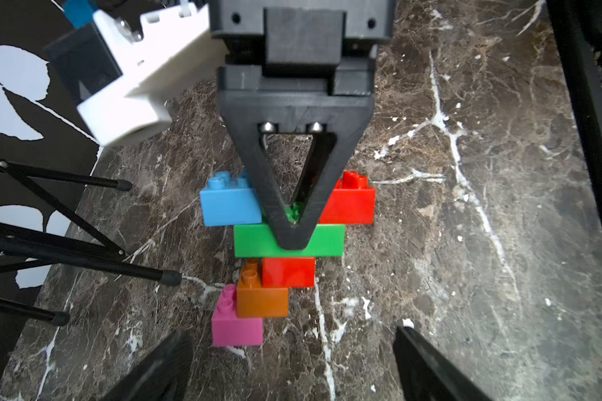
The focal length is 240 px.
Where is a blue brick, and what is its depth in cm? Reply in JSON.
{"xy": [230, 205], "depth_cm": 12.7}
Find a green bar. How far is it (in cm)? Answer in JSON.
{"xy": [254, 238], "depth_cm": 13.3}
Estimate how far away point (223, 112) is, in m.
0.098
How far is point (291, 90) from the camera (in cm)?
9.7
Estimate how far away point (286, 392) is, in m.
0.229
